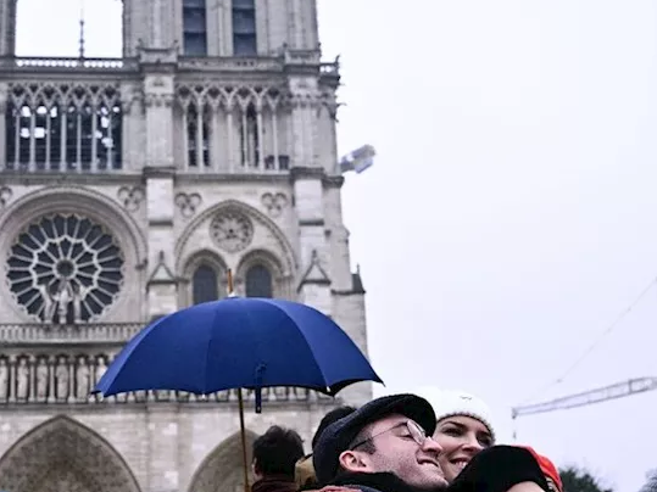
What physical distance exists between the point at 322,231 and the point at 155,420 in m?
7.14

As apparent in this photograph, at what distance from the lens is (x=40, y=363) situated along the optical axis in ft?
85.7

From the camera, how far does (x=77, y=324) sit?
27.0m

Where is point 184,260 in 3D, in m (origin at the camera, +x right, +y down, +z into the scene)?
(-3.93, 0.37, 28.56)

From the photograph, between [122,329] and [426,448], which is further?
[122,329]

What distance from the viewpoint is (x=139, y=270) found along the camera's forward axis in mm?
28438

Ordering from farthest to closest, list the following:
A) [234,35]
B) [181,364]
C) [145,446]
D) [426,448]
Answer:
[234,35] → [145,446] → [181,364] → [426,448]

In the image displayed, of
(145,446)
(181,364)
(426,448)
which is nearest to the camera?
(426,448)

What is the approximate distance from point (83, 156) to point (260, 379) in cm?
2594

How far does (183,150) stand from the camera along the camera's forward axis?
29.8m

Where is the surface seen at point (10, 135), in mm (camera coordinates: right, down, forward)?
(-9096, -3219, 29408)

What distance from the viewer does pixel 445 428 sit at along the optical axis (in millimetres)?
2786

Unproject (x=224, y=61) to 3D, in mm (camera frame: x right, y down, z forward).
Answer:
(-3018, -5307, 30612)

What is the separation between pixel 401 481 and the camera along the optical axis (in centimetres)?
227

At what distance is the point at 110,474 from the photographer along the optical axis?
25.9 metres

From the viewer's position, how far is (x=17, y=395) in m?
25.7

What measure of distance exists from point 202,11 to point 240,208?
6.95 meters

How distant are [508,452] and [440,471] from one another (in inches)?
8.2

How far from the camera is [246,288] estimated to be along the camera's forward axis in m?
29.0

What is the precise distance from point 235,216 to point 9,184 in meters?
6.39

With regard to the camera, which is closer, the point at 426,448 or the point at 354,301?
the point at 426,448

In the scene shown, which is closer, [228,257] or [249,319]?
[249,319]

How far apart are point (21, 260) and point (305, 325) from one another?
24.5 metres
